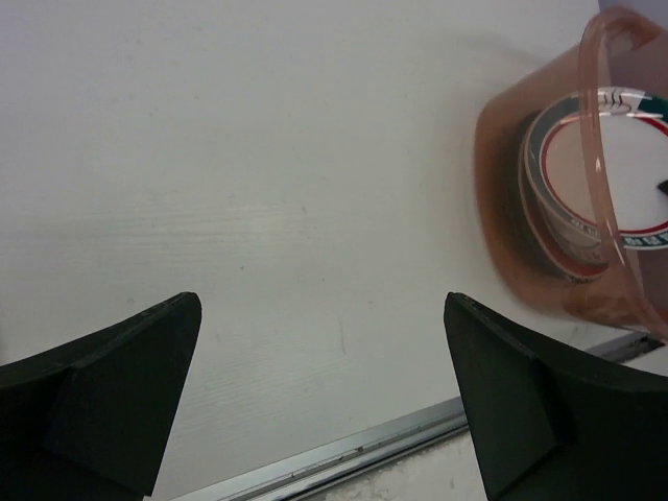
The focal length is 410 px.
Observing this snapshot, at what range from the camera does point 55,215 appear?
10.70 inches

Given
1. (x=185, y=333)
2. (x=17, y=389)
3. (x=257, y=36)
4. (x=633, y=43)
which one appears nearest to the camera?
(x=17, y=389)

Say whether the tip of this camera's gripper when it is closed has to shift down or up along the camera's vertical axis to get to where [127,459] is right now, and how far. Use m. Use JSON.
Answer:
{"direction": "down", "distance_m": 0.034}

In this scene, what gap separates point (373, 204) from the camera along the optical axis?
15.73 inches

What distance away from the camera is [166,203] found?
30.7 centimetres

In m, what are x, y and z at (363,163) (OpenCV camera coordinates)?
(0.026, -0.091, 0.399)

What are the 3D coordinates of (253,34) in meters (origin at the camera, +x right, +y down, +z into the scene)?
(-0.073, -0.194, 0.355)

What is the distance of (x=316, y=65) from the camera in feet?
1.260

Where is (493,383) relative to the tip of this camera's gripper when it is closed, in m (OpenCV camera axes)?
(0.046, 0.017, -0.044)

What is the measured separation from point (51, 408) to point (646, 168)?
21.64 inches

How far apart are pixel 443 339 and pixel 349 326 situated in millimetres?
116

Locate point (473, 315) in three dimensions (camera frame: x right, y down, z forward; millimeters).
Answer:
(40, 17, 120)

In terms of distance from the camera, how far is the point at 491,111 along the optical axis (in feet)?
1.606

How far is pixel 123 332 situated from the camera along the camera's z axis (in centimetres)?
10.2

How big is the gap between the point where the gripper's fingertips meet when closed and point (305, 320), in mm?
209

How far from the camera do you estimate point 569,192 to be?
1.402 ft

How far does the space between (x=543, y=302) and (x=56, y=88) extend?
524 millimetres

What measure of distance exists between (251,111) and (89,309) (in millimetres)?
200

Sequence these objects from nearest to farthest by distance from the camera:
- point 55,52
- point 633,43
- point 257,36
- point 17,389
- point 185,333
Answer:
point 17,389, point 185,333, point 55,52, point 257,36, point 633,43

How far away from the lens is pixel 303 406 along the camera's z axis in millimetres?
345

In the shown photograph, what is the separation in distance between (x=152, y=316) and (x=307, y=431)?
267 mm

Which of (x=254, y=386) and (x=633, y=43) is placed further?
(x=633, y=43)

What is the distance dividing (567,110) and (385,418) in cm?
36.7

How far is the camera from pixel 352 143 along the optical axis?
39.4 centimetres

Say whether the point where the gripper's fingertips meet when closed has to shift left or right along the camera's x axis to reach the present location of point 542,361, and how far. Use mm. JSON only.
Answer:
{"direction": "right", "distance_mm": 48}

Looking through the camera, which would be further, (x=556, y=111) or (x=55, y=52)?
(x=556, y=111)

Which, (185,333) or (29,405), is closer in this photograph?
(29,405)
